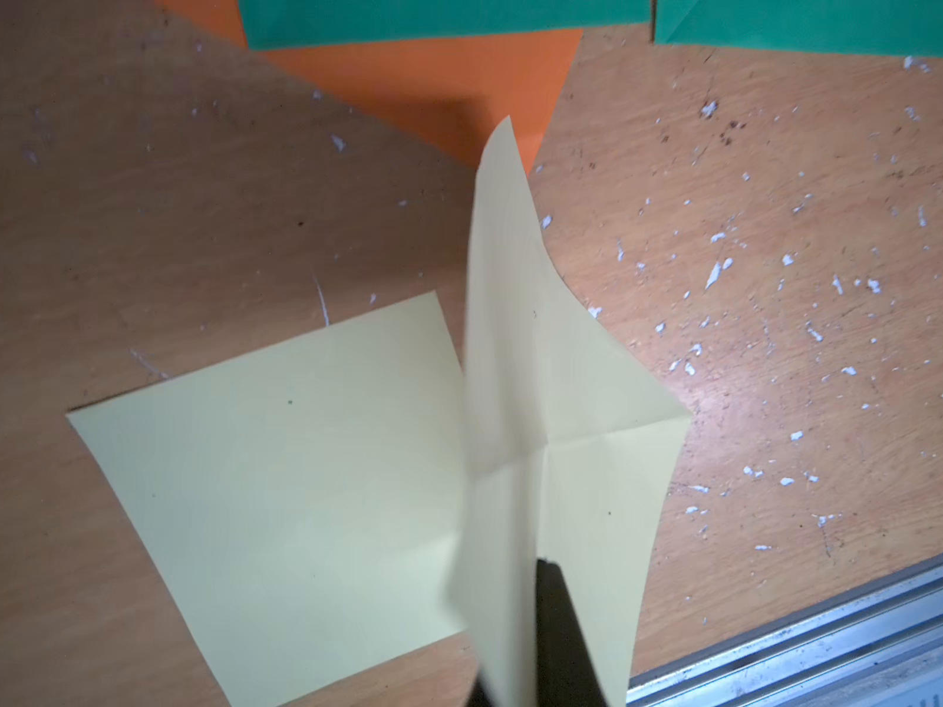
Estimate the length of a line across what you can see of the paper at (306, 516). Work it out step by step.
Physical size ≈ 19.7 cm
Edge pixels: (251, 353), (359, 670)
Size in the image = √((359 - 251)² + (670 - 353)²) = 335 px
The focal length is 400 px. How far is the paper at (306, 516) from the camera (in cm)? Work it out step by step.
Depth = focal length · physical size / size in the image = 400 · 19.7 / 335 = 23.5 cm
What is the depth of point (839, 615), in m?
0.281
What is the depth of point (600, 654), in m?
0.242
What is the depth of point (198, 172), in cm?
19.1
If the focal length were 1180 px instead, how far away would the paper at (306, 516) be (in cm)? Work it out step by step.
Depth = focal length · physical size / size in the image = 1180 · 19.7 / 335 = 69.4 cm
